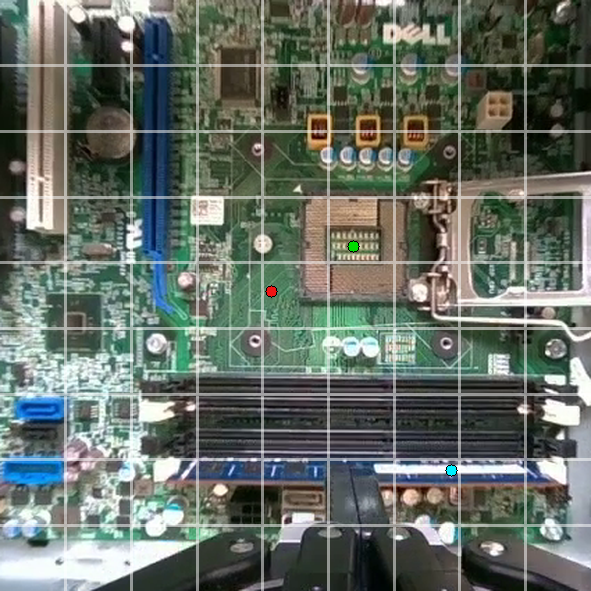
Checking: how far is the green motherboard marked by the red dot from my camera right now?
around 216 millimeters

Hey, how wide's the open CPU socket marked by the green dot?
around 40 millimeters

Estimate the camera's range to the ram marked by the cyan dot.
around 197 millimeters

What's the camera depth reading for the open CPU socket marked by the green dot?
around 215 millimeters

